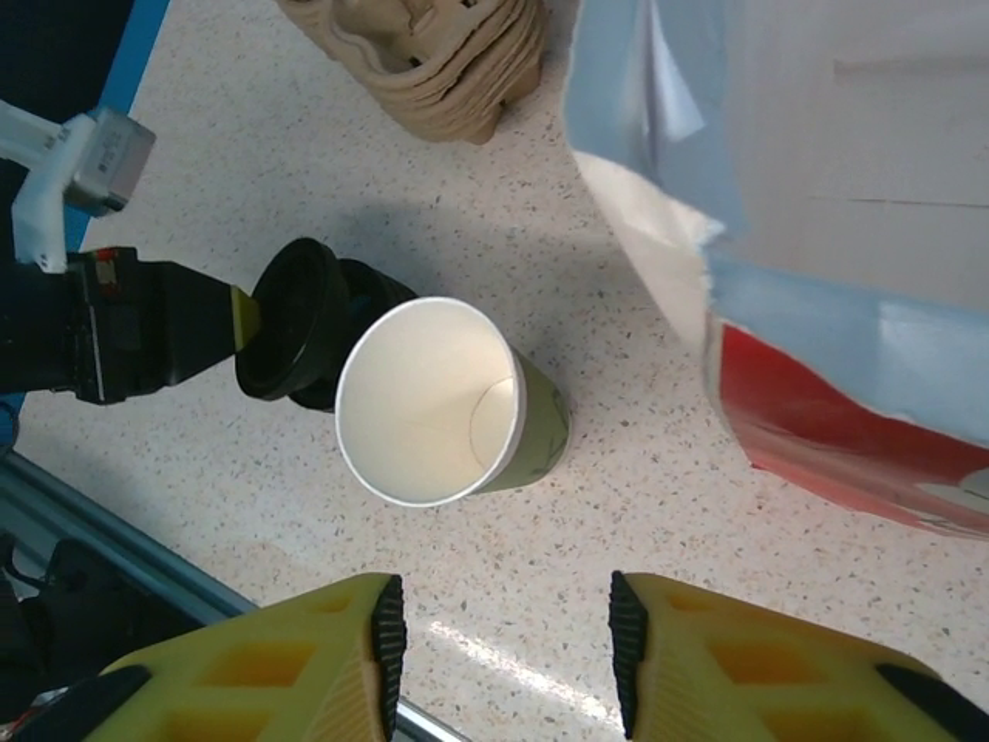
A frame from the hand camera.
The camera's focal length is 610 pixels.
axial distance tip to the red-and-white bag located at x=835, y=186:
0.242 m.
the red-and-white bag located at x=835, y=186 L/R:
Right.
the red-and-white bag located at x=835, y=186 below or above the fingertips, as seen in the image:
Above.
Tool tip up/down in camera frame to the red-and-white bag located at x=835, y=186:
Up.
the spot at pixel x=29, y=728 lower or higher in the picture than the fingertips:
Lower.
